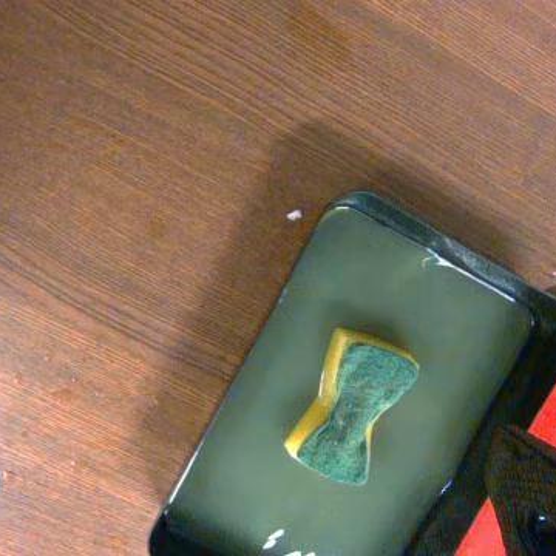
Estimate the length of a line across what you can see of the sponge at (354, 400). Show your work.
Real span ≈ 9.7 cm
Edge pixels: (321, 475), (381, 341)
Apparent span = sqrt((381 - 321)^2 + (475 - 341)^2) = 147 px
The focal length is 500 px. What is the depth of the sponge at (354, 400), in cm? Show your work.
Depth = focal length * real span / apparent span = 500 * 9.7 / 147 = 33.0 cm
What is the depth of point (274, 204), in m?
0.337
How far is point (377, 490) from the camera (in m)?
0.361
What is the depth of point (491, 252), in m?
0.351
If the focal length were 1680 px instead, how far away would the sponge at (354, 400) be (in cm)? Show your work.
Depth = focal length * real span / apparent span = 1680 * 9.7 / 147 = 110.9 cm
